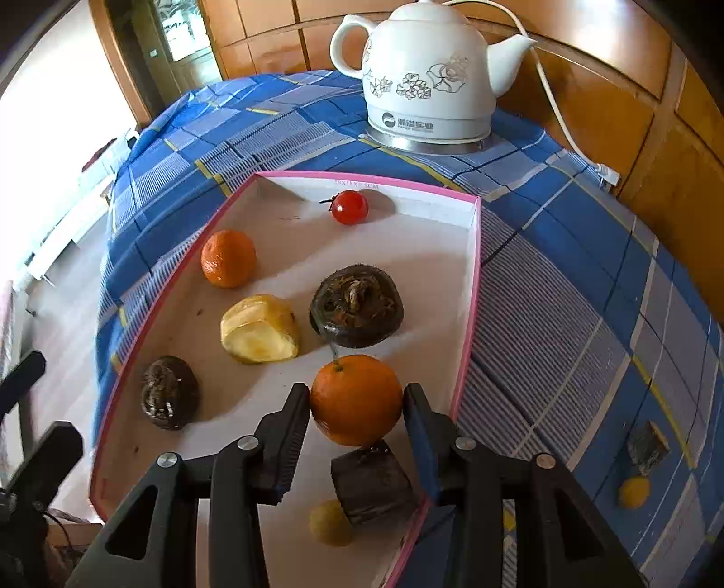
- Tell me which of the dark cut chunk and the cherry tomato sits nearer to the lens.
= dark cut chunk
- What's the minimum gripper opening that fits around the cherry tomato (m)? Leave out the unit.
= 0.027
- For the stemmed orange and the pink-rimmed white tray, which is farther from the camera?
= pink-rimmed white tray
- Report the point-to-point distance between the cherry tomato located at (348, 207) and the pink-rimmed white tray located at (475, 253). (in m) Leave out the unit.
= 0.093
